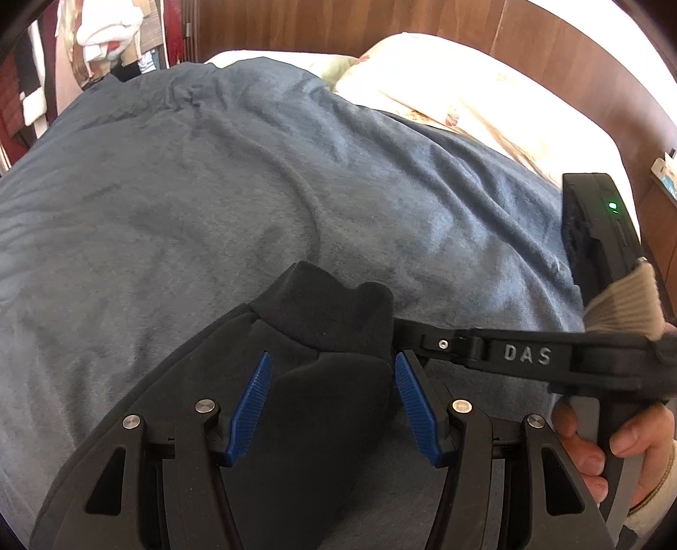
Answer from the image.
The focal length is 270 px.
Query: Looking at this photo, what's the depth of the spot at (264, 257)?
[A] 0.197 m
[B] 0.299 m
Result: A
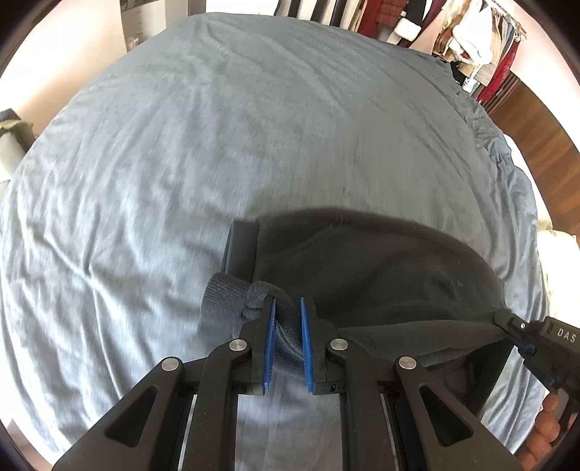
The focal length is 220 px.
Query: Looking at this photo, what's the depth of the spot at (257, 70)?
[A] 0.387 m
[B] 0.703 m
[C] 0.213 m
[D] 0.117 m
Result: A
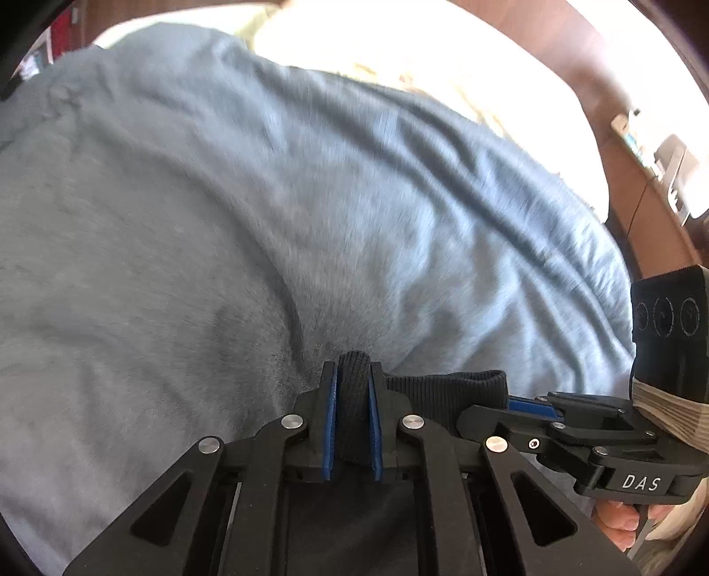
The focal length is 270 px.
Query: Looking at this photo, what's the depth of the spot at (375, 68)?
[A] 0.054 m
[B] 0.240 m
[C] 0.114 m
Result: B
